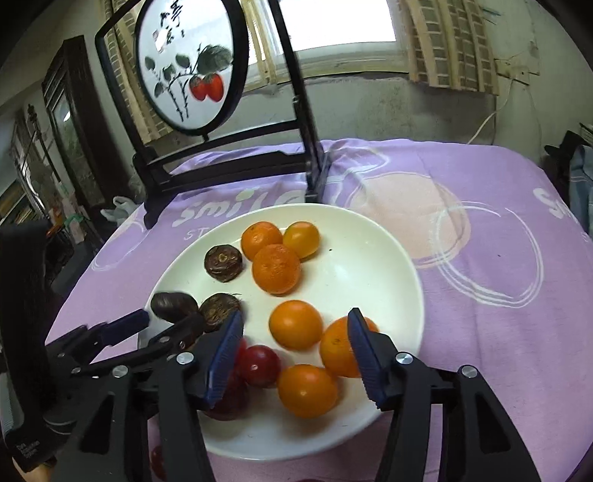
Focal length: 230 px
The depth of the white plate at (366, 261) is 21.4 centimetres.
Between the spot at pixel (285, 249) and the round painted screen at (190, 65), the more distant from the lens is the round painted screen at (190, 65).
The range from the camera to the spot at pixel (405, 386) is 5.9 centimetres.
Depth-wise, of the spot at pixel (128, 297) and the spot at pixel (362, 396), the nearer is the spot at pixel (362, 396).
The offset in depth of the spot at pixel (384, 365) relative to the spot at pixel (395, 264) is -11.4 centimetres.
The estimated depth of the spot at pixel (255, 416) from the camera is 13.2 centimetres.
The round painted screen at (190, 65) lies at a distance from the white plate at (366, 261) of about 35.3 centimetres.
